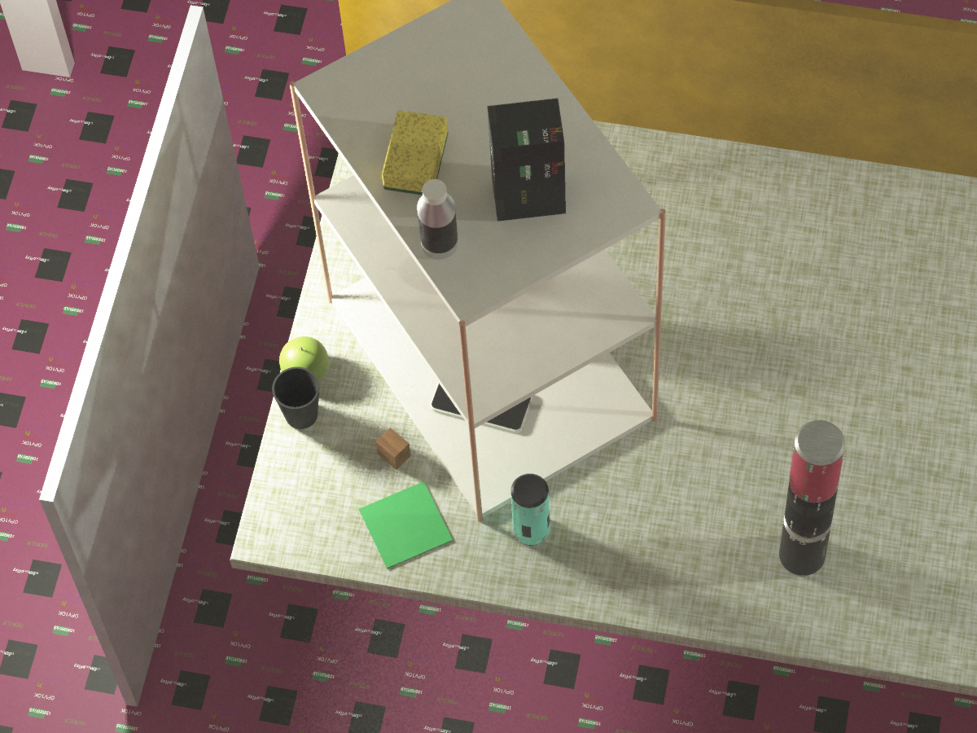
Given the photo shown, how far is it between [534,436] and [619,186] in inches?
23.10

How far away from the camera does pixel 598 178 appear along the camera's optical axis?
3515mm

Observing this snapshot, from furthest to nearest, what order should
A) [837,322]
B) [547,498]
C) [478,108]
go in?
[837,322]
[547,498]
[478,108]

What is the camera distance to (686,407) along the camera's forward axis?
400.9 centimetres

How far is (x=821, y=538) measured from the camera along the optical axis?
12.381ft

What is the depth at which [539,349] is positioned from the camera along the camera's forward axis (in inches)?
146.62

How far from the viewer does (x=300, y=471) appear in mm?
3983

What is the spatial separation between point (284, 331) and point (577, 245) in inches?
58.20

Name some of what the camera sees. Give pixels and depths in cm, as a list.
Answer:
- block [393,448]: 394.9 cm
- tile [405,524]: 393.3 cm

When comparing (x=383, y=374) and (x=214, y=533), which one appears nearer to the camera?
(x=383, y=374)

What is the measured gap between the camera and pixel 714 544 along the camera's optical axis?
390.4 cm

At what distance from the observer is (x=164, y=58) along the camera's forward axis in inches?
202.86

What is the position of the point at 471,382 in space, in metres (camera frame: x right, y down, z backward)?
(-0.023, 0.022, -3.704)

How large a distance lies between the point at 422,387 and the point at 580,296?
36.9 cm

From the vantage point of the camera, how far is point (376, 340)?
4066 millimetres

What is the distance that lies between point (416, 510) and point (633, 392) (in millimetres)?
366

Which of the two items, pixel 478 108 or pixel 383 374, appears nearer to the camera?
pixel 478 108

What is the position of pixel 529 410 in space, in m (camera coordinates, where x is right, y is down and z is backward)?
(0.060, 0.064, -4.002)
